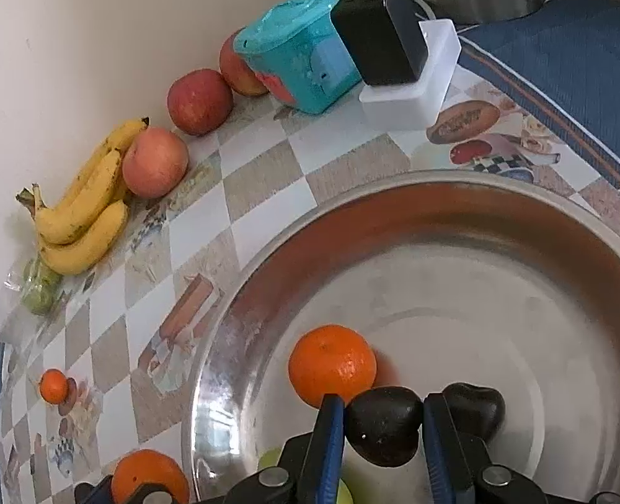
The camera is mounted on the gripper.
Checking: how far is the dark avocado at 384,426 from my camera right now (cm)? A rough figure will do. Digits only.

11

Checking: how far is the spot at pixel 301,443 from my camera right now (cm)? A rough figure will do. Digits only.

9

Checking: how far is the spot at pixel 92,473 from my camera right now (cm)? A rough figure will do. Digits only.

26

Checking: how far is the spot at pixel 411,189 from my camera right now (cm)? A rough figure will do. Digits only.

19

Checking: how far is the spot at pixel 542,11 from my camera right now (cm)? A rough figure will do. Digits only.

27

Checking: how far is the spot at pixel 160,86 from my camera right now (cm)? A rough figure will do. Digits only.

43

